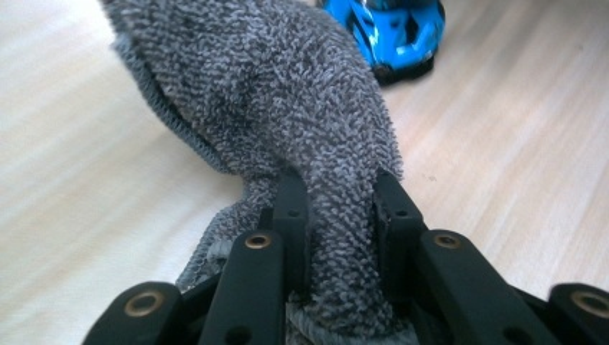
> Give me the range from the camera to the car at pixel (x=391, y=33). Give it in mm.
158
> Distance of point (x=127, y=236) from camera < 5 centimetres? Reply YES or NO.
NO
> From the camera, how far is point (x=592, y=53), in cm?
20
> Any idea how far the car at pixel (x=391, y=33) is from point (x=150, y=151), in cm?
13
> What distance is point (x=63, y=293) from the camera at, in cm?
12
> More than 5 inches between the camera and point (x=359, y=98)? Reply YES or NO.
NO
